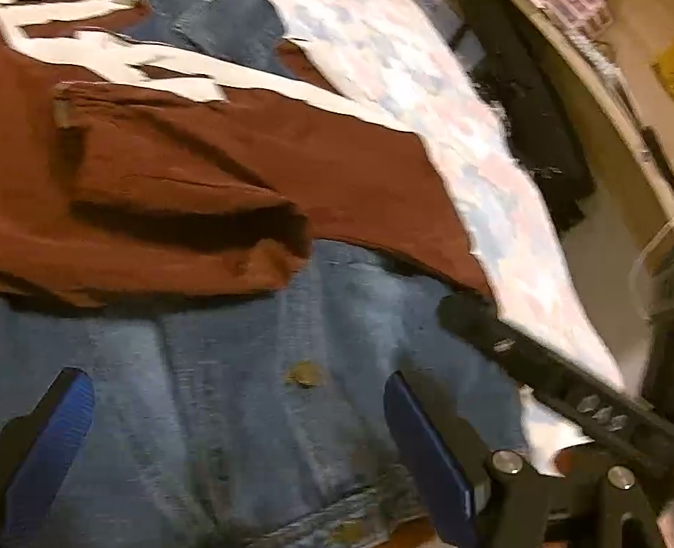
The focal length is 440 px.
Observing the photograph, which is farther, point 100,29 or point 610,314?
point 610,314

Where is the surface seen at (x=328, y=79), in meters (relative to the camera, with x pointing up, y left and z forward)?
(0.246, 0.003, 0.526)

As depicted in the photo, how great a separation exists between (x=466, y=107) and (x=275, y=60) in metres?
0.549

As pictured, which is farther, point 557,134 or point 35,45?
point 557,134

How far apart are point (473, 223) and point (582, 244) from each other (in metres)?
1.035

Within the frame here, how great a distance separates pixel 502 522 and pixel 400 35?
0.978m

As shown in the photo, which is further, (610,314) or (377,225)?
(610,314)

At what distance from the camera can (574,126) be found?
4.182 feet

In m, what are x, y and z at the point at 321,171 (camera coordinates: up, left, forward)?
(0.091, 0.013, 0.387)

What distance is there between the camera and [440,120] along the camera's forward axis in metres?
0.737

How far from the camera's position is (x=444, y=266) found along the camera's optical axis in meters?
0.429

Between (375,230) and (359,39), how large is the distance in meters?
0.471

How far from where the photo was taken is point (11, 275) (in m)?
0.176

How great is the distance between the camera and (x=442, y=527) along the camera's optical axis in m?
0.080

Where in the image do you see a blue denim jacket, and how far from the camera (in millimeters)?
(253, 406), 231 millimeters

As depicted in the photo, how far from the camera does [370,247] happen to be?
1.224ft

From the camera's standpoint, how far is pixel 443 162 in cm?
64.1

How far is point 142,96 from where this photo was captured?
0.261m
